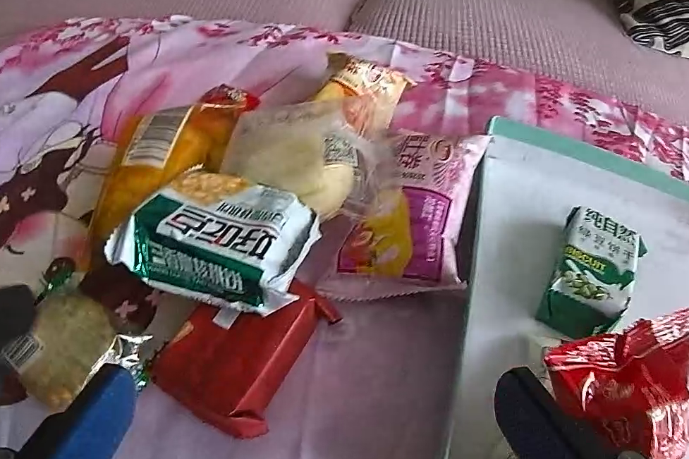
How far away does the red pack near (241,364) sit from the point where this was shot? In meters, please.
0.153 m.
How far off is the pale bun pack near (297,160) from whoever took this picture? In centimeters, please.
18.8 cm.
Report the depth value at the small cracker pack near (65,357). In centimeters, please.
15.3 cm.
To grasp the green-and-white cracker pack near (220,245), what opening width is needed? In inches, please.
1.7 in.
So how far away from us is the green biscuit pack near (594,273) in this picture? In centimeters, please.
17.0 cm.
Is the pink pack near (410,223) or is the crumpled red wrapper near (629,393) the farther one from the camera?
The pink pack.
